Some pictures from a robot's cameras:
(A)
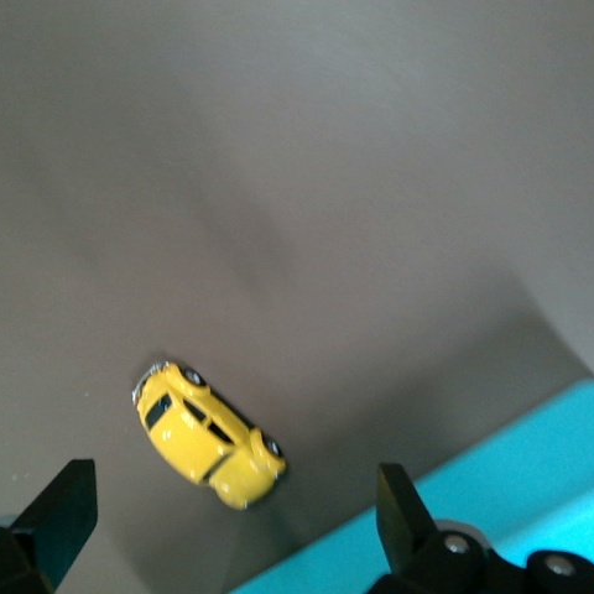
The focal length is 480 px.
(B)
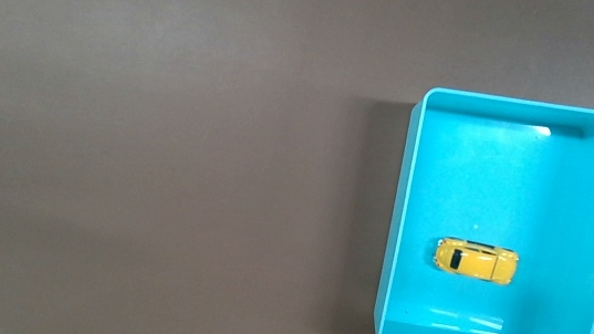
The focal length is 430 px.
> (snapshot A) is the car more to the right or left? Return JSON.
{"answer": "left"}
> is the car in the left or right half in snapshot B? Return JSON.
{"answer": "right"}
